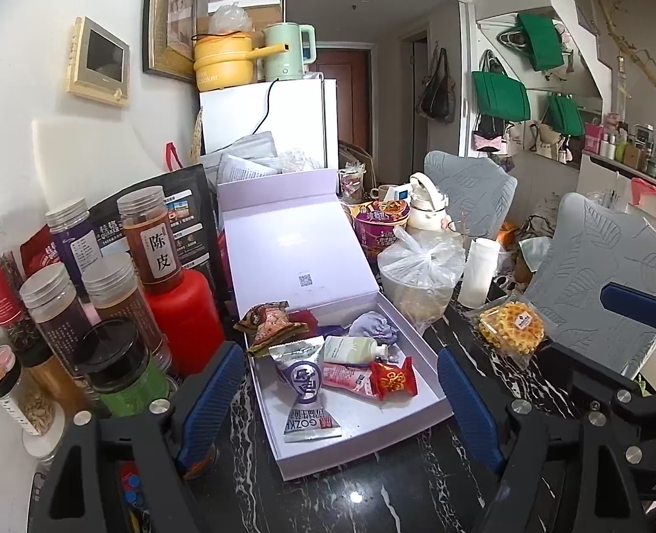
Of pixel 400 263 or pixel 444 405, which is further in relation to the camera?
pixel 400 263

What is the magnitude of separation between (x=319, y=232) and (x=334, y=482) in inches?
15.40

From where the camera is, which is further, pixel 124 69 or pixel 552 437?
pixel 124 69

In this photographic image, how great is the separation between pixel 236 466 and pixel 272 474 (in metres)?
0.04

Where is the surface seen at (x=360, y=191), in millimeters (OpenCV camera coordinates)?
(104, -245, 938)

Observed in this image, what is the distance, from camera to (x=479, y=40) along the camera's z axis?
1.41 metres

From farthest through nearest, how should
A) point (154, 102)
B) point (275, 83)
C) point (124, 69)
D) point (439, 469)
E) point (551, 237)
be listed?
point (551, 237), point (275, 83), point (154, 102), point (124, 69), point (439, 469)

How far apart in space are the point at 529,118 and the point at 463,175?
1362mm

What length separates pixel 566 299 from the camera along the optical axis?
0.55 meters

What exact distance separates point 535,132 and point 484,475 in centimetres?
257.1

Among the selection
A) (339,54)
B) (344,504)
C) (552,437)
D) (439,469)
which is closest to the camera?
(552,437)

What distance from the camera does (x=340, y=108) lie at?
11.777ft

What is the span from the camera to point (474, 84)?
1522mm

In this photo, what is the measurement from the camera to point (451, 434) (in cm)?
29.7

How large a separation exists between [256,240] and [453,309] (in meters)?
0.38

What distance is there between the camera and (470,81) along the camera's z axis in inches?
61.57

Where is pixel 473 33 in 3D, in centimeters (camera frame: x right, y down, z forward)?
(98.6, -161.2, 137.5)

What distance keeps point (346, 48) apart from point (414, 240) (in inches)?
149.05

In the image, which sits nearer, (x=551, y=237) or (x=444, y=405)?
(x=444, y=405)

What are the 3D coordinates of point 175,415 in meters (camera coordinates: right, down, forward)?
(-0.048, 0.047, 0.075)

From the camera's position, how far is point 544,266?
0.63m

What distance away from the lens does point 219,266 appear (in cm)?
46.7

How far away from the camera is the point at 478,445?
0.07 meters
